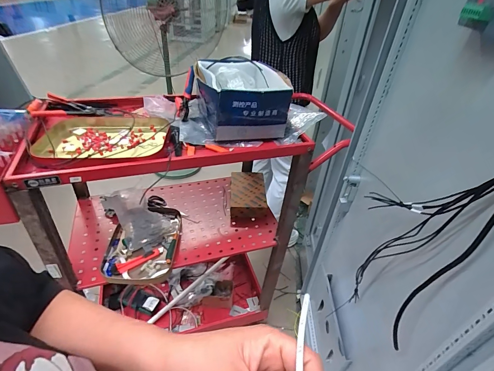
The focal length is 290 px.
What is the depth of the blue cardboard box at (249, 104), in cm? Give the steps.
Endpoints: (198, 95), (292, 95)
Physical span ≈ 27.7 cm
Span in pixels = 292 − 198 = 94 px
Depth = focal length × physical span / span in pixels = 290 × 27.7 / 94 = 85.5 cm
